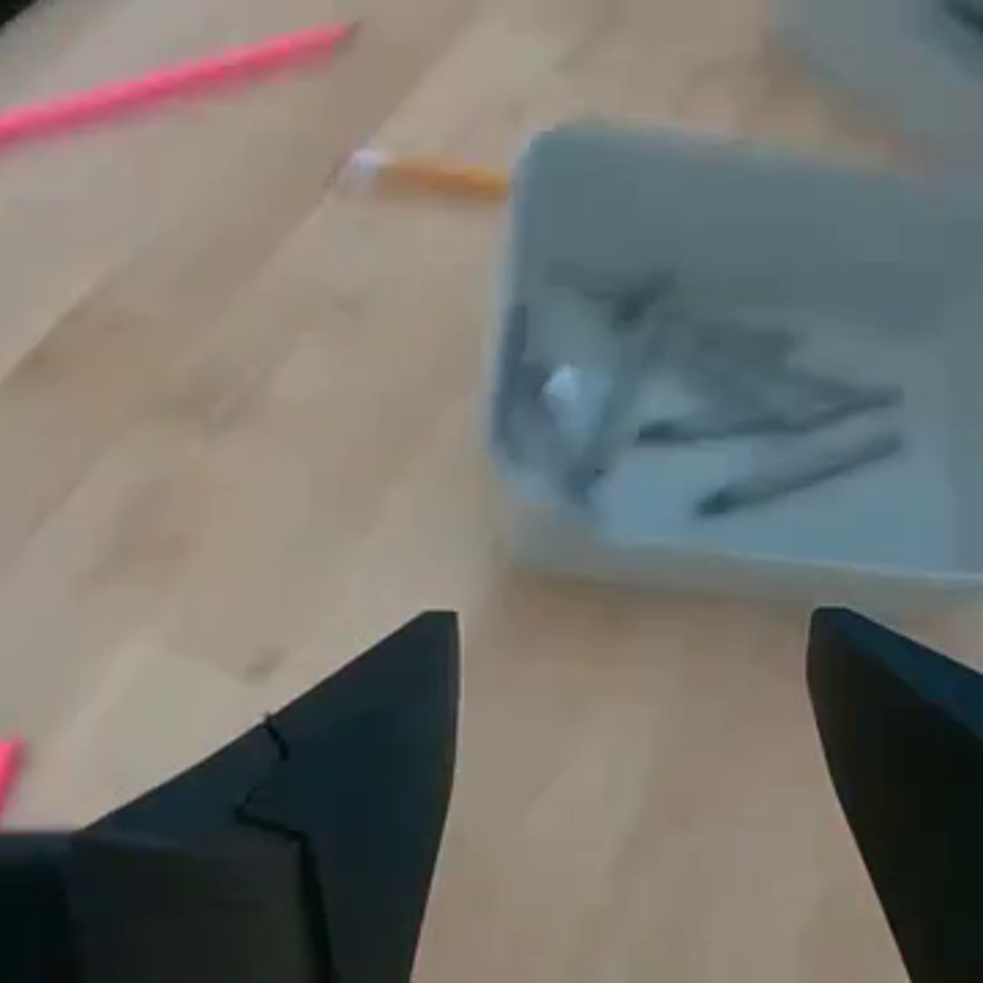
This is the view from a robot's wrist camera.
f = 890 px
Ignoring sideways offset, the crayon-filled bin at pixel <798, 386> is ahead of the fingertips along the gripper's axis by 25.1cm.
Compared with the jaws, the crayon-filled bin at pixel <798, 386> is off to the right.
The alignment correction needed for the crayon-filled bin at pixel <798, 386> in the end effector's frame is 8.5cm right and 2.2cm down.
